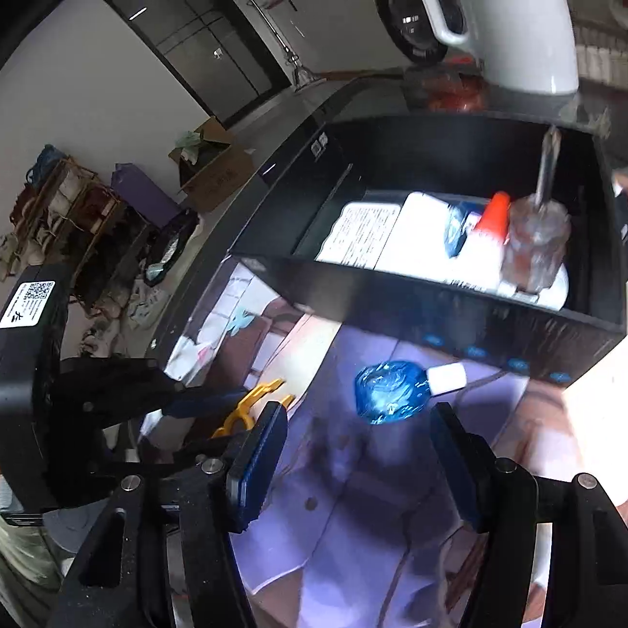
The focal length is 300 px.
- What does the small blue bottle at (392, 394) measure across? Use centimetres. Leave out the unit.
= 3
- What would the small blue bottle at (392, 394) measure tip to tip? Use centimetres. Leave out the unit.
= 6
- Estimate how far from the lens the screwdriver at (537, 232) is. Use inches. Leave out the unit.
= 4
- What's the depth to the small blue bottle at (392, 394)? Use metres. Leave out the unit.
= 0.14
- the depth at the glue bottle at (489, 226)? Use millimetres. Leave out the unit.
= 130
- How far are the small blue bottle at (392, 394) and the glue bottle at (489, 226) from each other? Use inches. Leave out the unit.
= 4
